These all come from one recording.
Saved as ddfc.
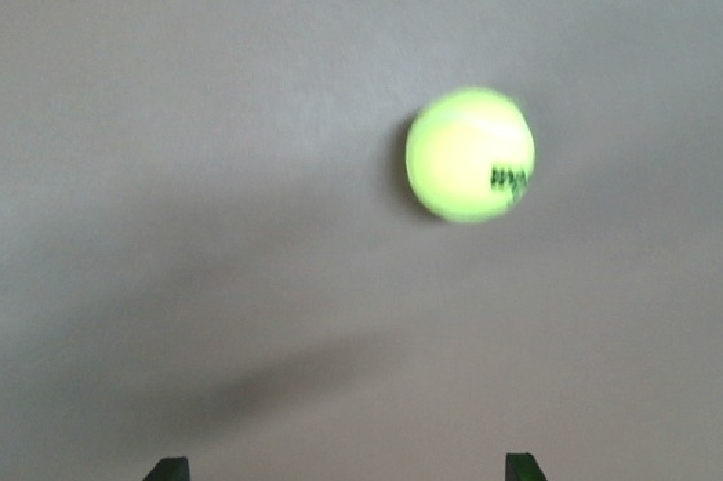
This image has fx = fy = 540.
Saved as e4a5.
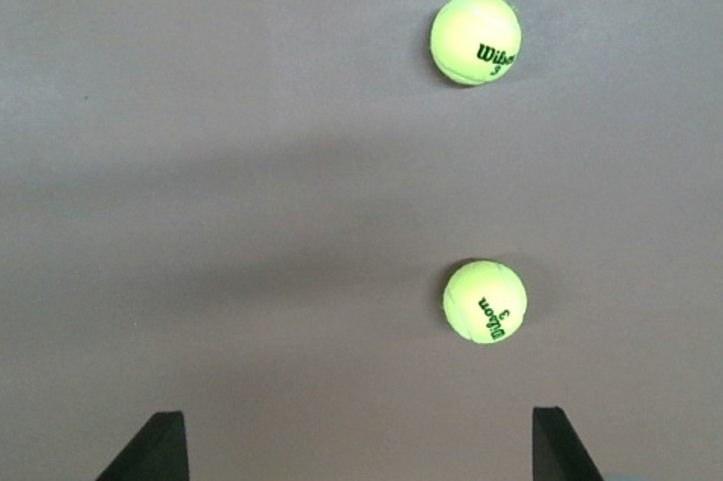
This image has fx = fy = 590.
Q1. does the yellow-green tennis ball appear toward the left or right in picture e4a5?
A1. Right

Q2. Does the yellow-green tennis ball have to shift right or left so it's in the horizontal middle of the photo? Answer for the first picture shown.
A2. Left

